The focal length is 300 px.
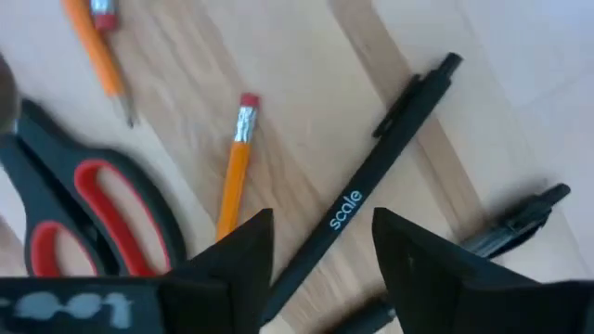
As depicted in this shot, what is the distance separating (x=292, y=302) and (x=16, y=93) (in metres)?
0.155

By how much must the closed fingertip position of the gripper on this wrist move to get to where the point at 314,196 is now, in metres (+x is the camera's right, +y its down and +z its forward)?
(-0.004, -0.008, 0.022)

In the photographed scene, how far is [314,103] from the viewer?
125 mm

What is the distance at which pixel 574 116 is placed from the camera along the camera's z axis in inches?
4.76

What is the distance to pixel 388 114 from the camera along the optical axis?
0.124 meters

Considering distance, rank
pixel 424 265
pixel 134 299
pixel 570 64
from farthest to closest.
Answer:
1. pixel 570 64
2. pixel 424 265
3. pixel 134 299

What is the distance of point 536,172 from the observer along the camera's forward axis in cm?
12.5

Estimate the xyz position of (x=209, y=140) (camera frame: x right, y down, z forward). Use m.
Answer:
(-0.039, -0.013, 0.130)

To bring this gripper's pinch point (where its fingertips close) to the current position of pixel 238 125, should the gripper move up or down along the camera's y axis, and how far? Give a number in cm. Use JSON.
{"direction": "up", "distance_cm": 3.7}

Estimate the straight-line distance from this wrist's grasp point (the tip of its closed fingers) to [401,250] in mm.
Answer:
32

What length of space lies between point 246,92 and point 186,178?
1.83 inches

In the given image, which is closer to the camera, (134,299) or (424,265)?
(134,299)

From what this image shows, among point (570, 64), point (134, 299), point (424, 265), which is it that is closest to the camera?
point (134, 299)

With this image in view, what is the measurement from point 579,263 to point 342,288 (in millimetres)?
104

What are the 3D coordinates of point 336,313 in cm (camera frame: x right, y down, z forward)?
(1.7, 6.7, 14.0)

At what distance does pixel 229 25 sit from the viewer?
0.122 meters

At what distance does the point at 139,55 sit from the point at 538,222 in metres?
0.181

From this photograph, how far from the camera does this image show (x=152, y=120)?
130 mm

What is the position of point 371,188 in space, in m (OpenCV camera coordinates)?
(0.030, 0.008, 0.124)

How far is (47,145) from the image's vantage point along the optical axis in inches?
5.09

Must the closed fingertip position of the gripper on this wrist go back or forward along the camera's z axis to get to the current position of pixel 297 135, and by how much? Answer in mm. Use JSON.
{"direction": "forward", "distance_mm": 18}

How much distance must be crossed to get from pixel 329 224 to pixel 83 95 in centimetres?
12.0

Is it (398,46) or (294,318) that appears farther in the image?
(294,318)

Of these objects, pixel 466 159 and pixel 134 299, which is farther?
pixel 466 159

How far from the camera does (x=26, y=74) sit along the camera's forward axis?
12.9cm

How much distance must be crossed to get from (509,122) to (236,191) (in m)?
0.117

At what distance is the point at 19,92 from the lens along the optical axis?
13.0 centimetres
